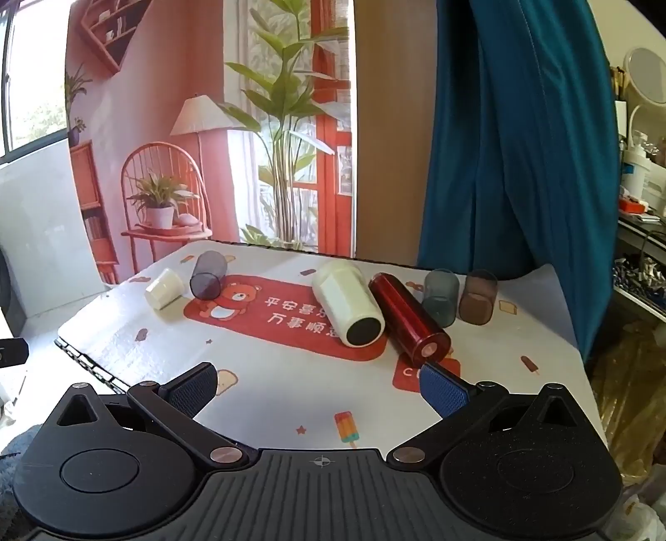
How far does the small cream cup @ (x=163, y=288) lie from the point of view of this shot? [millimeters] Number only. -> 551
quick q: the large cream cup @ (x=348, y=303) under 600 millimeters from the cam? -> yes
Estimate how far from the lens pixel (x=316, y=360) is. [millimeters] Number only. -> 442
